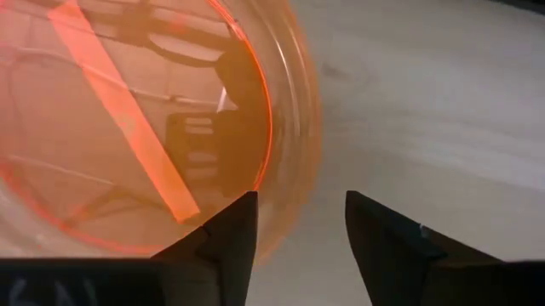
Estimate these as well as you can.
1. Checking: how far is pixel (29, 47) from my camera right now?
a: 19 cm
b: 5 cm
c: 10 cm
c
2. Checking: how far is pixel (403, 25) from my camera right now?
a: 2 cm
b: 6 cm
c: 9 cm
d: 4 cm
c
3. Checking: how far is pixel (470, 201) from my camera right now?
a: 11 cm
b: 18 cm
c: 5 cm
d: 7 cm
a
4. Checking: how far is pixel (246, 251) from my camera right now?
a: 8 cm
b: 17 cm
a
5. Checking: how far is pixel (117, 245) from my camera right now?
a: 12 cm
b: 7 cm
a
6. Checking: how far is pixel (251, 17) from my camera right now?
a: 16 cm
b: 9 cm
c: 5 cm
b
